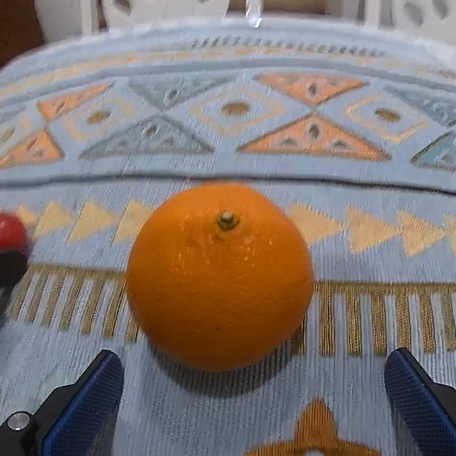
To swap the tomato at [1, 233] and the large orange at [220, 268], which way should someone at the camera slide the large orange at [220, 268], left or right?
left

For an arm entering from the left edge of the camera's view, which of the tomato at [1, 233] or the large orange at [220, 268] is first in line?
the tomato

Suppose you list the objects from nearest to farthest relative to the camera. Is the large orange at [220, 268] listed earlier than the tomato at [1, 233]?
yes

